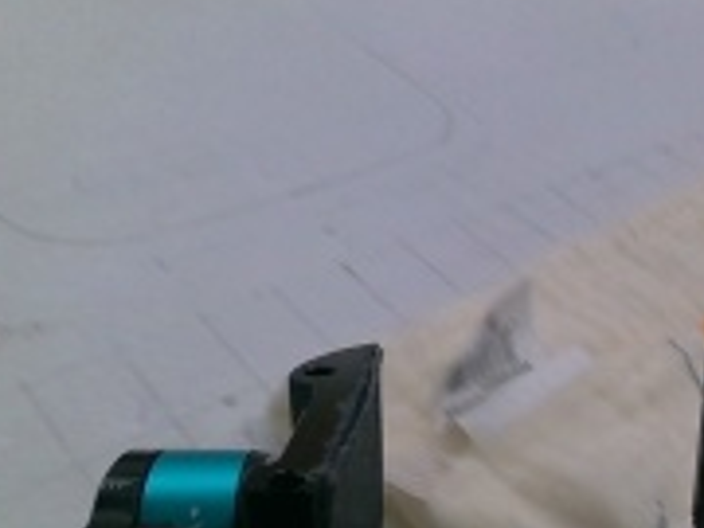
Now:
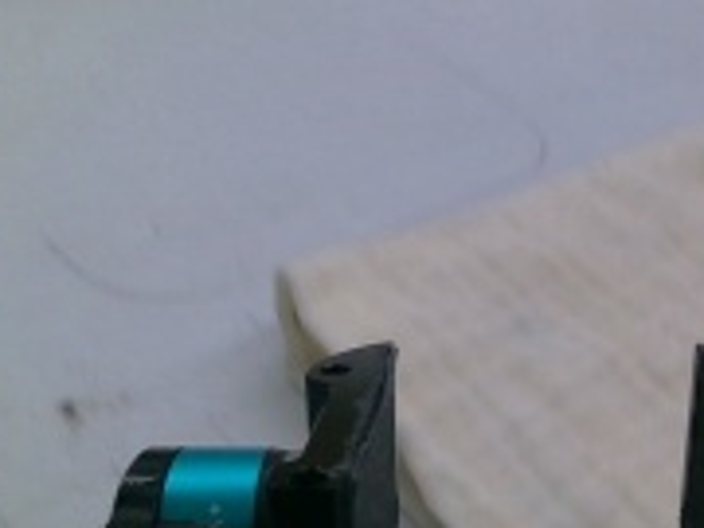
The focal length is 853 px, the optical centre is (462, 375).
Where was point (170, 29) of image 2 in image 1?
[103, 6]
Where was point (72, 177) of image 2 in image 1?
out of view
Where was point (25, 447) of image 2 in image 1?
out of view
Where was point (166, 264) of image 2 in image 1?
[84, 214]
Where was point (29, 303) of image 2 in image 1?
out of view
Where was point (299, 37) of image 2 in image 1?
[227, 19]
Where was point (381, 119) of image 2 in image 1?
[299, 95]
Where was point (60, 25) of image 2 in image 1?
out of view
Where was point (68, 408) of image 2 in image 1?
out of view
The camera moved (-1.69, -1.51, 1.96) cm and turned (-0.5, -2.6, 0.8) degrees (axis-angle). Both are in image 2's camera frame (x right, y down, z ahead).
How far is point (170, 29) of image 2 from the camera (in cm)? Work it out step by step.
In image 1: (103, 6)
Lens distortion: small
Corrected for the turn = (103, 6) rotated by (0.5, 2.6, -0.8) degrees = (141, 9)
Disparity in x = 141 - 170 = -29 px
Pixels from centre = 141 - 462 = -321 px
Depth = (focal length * move right - pixels from centre * move ahead) / disparity = (853 * (-1.69) - (-321) * 1.96) / (-29) = (-1441.57 - (-629.16)) / (-29) = -812.41 / (-29) = 28.0 cm
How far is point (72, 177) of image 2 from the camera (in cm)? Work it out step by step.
In image 1: out of view, so can't triangulate
Depth ~ 21.1 cm
